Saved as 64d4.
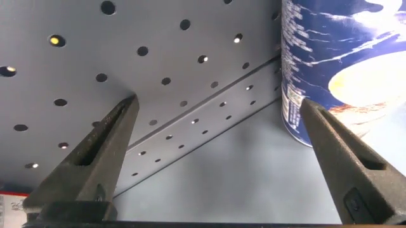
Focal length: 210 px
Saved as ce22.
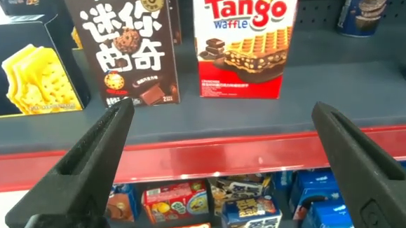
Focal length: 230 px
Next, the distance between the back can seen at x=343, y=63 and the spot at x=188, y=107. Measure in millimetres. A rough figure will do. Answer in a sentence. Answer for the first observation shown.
Measured point to point, the back can seen at x=343, y=63 and the spot at x=188, y=107 are 92 mm apart.

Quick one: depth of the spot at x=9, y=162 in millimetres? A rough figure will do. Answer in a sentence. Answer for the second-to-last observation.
Relative to the camera, the spot at x=9, y=162 sits at a depth of 120 mm.

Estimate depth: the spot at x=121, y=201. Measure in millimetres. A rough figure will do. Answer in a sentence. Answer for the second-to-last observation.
The distance from the camera to the spot at x=121, y=201 is 190 mm.

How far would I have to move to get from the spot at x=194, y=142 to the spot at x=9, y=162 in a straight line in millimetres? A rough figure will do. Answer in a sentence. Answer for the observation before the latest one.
The estimated distance from the spot at x=9, y=162 to the spot at x=194, y=142 is 122 mm.

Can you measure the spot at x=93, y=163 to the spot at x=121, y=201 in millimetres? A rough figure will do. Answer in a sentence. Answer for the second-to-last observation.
Measured point to point, the spot at x=93, y=163 and the spot at x=121, y=201 are 131 mm apart.

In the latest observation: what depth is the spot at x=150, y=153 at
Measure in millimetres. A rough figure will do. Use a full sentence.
The distance between the camera and the spot at x=150, y=153 comes out to 233 mm.

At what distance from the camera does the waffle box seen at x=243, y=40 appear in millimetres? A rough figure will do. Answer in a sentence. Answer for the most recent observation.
Seen from the camera, the waffle box seen at x=243, y=40 lies at a depth of 242 mm.

